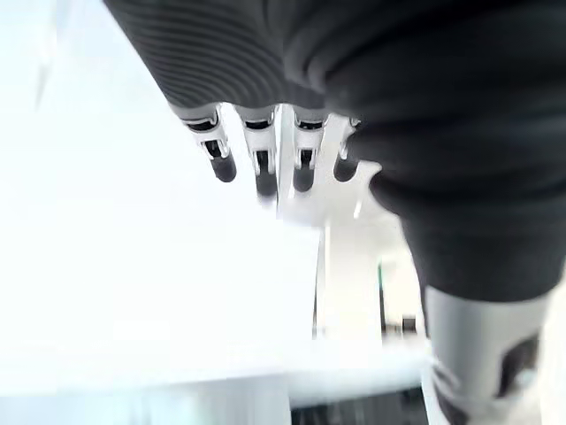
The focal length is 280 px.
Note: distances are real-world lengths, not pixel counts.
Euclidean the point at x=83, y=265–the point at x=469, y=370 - 23.1 cm
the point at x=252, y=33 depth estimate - 6.7 cm
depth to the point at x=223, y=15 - 6.3 cm
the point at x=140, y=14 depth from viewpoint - 6.6 cm
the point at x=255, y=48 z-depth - 7.1 cm
